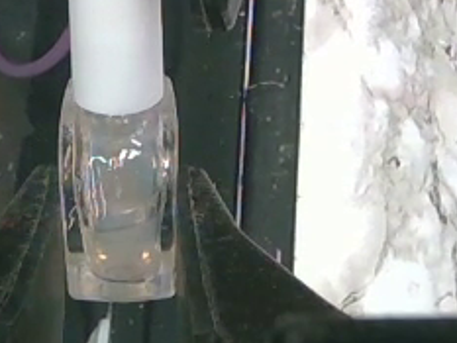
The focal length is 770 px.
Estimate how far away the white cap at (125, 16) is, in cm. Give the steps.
True size ≈ 1.5 cm
Endpoints: (69, 18), (159, 16)
Apparent size = √((159 − 69)² + (18 − 16)²) = 90 px
Distance from the camera = focal length × true size ÷ apparent size = 770 × 1.5 ÷ 90 = 12.8 cm
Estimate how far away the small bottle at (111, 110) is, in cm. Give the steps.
True size ≈ 2.0 cm
Endpoints: (63, 110), (175, 110)
Apparent size = 175 − 63 = 112 px
Distance from the camera = focal length × true size ÷ apparent size = 770 × 2.0 ÷ 112 = 13.8 cm
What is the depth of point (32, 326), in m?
0.076
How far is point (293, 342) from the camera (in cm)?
3.4
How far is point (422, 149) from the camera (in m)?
0.381
